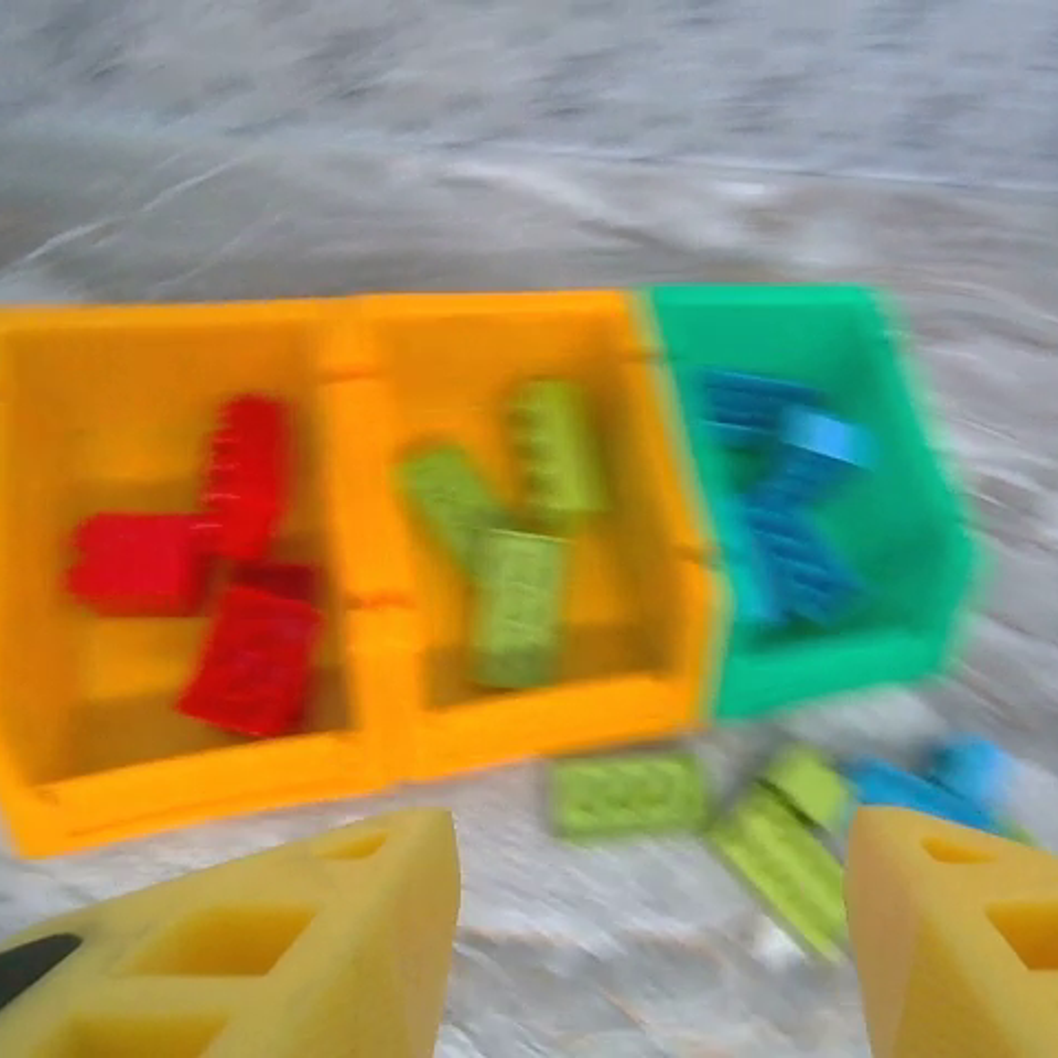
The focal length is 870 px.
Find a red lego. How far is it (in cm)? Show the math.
Location: (139, 563)
Edge pixels: (138, 514), (138, 616)
Apparent span = 616 − 514 = 102 px
Actual span ≈ 3.9 cm
Depth = focal length × actual span / apparent span = 870 × 3.9 / 102 = 33.3 cm
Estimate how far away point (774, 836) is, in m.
0.36
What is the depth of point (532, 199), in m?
0.47
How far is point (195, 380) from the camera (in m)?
0.34
